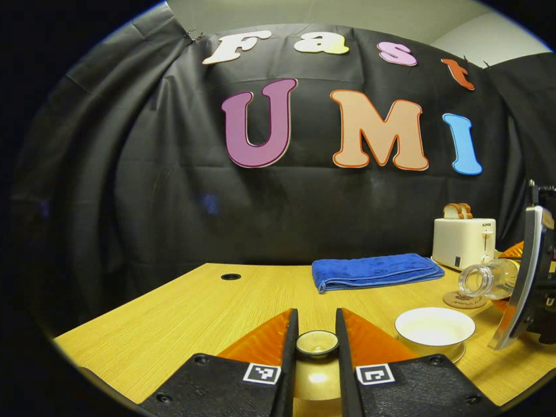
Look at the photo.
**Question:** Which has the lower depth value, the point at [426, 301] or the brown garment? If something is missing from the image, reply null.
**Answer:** null

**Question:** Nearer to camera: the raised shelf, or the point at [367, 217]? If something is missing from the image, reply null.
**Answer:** null

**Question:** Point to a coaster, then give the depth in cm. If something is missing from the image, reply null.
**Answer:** [464, 301], 22.1 centimetres

